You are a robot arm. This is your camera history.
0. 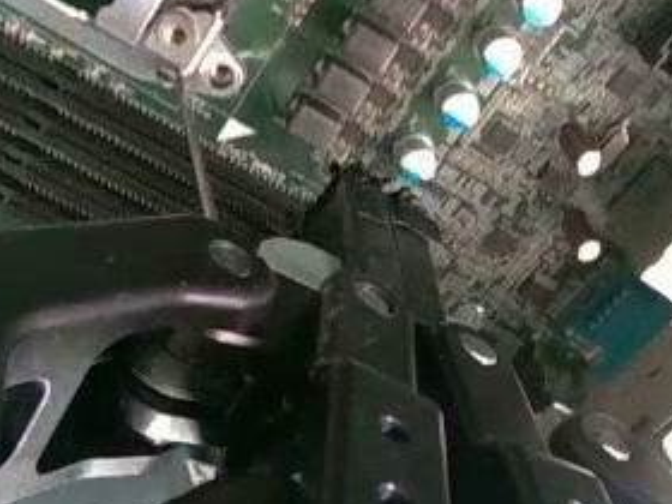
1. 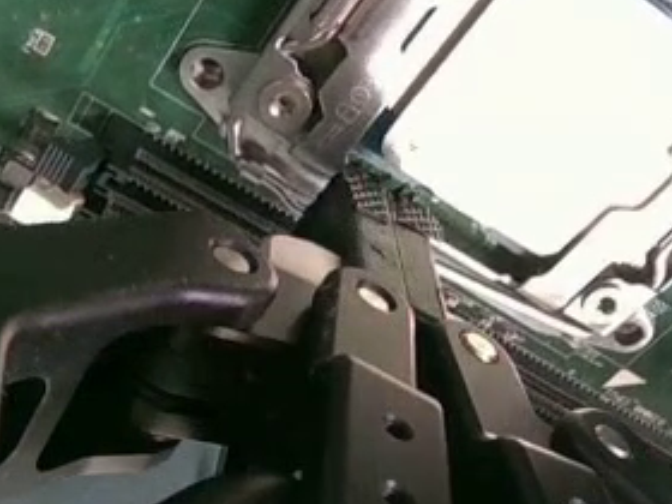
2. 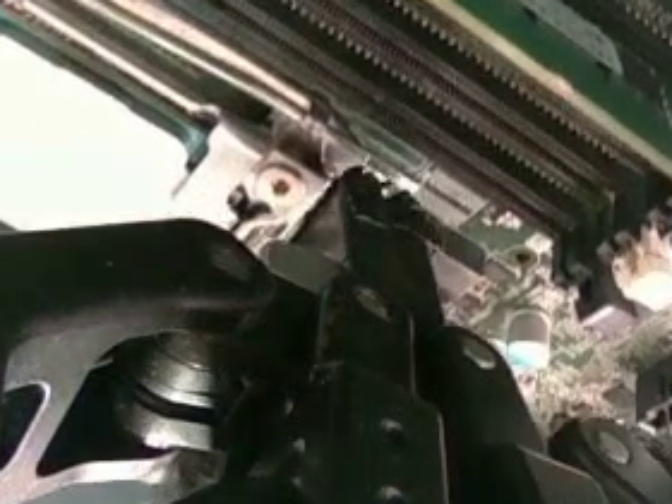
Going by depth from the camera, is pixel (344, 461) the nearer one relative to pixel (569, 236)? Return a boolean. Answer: True
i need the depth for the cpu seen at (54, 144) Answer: 16.3 centimeters from the camera.
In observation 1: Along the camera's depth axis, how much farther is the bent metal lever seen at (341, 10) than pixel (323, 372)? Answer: Around 4.7 centimeters, I think.
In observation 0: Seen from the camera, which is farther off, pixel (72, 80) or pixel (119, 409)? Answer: Pixel (72, 80), it's more distant.
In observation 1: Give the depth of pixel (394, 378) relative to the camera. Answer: Around 10.5 centimeters.
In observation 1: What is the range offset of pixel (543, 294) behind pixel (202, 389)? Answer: Estimated 6.4 centimeters.
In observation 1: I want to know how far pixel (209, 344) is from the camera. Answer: 10.7 centimeters.
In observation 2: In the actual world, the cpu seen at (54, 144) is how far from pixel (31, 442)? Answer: Somewhere around 7.8 centimeters.
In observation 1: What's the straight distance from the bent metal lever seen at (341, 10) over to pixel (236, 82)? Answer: Roughly 2.3 centimeters.
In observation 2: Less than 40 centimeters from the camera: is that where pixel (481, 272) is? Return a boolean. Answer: True
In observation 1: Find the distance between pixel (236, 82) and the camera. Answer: Maybe 15.7 centimeters.
